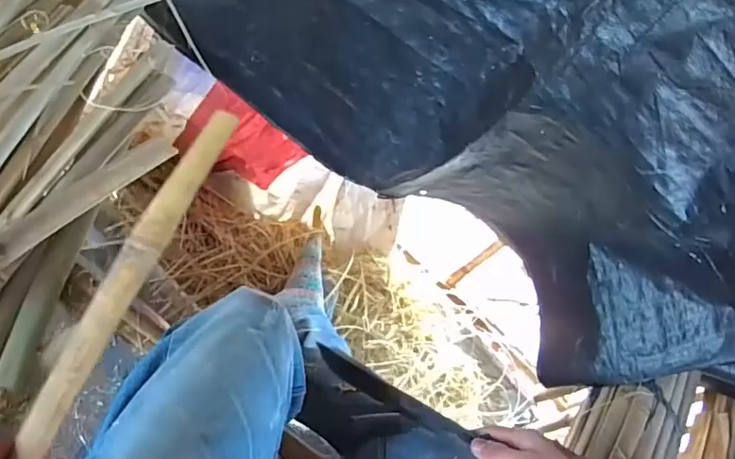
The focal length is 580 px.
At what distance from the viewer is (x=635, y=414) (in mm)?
741

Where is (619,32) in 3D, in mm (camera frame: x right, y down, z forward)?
(246, -192, 494)

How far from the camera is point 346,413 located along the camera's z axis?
72.5 centimetres

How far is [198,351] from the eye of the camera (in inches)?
21.15

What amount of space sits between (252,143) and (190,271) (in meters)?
0.29

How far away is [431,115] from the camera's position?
70.6 cm

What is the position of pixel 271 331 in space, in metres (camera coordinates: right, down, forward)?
(-0.097, 0.104, 0.577)

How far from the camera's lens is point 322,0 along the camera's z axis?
2.137 feet

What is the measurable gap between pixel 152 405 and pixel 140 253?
170mm

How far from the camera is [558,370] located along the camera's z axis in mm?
853

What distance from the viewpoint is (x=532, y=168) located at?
0.72 m

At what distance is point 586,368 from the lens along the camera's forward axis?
2.636ft

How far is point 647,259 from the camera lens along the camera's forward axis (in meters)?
0.75

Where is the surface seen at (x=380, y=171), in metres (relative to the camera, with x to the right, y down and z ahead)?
(0.020, -0.085, 0.855)
